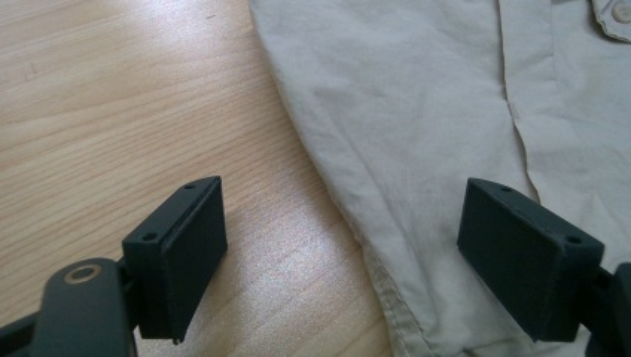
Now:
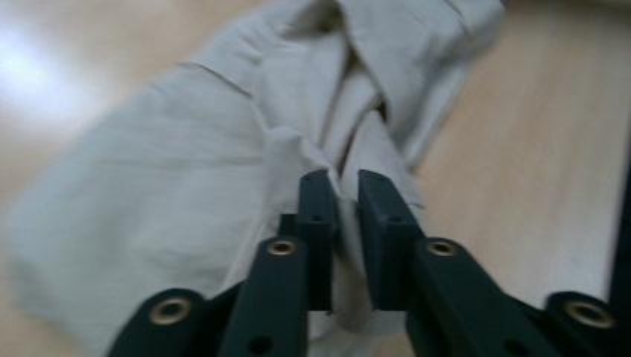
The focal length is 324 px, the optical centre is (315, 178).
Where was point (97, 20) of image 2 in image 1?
out of view
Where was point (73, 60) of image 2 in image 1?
out of view
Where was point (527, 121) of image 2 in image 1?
out of view
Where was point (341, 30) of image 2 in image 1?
out of view
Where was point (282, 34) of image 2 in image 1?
out of view
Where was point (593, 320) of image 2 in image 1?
on the gripper
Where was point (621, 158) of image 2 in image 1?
out of view
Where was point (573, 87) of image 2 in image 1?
out of view
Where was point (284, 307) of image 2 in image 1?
on the gripper
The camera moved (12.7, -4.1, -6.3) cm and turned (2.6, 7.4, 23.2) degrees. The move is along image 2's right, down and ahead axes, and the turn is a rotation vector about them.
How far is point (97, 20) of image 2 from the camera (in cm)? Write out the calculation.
In image 1: out of view, so can't triangulate
Estimated depth ≈ 30.6 cm
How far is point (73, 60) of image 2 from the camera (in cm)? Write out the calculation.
In image 1: out of view, so can't triangulate
Estimated depth ≈ 27.6 cm
